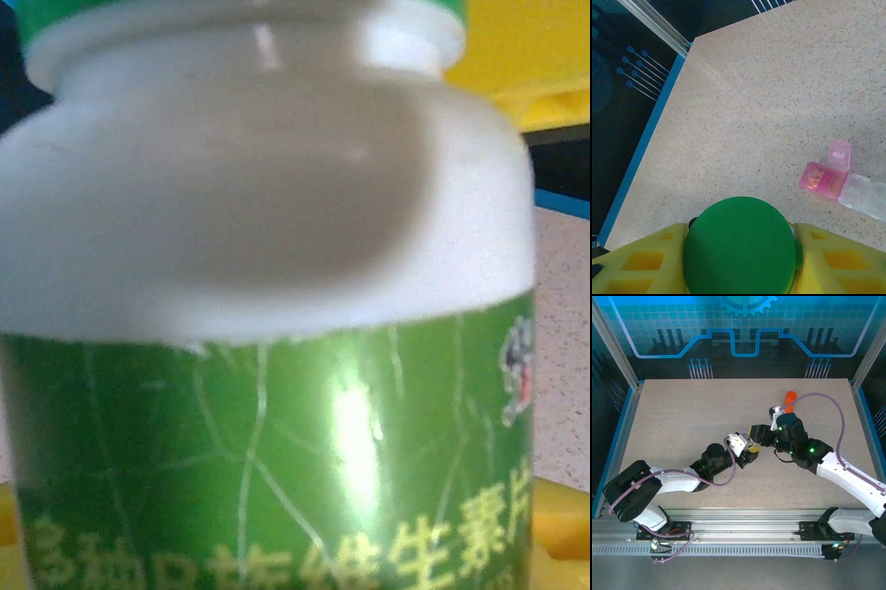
Between point [516, 84] and the white pill bottle located at [248, 227], the nearer to the camera turns out to be the white pill bottle located at [248, 227].
By my estimate, point [319, 43] is 47 mm from the camera.
The distance from the camera to point [78, 6] comes out to 47 mm.
Straight-line distance, point [493, 54] to the white pill bottle located at [248, 227]: 42 mm.
For point [0, 91] versus point [326, 162], the deeper object is point [0, 91].
The camera is separated from point [302, 546] by 46 mm.
